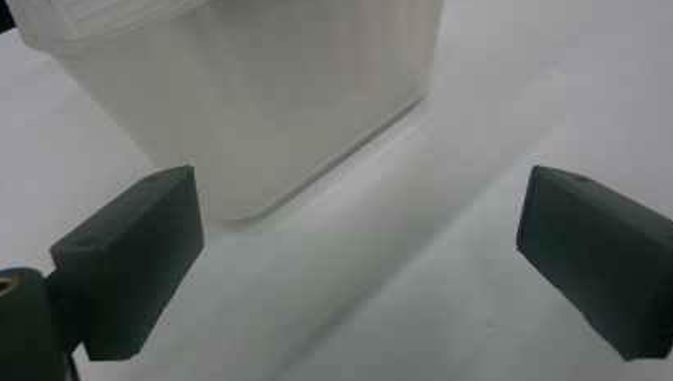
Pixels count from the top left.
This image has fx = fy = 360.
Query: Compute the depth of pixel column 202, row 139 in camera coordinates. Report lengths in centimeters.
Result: About 10.5 cm
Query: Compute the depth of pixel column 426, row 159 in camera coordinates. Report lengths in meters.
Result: About 0.160 m
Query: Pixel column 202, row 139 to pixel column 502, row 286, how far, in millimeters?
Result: About 107 mm
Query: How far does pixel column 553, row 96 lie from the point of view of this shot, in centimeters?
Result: About 17.3 cm
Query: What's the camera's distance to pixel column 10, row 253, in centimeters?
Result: About 16.1 cm
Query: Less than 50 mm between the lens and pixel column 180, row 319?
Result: No
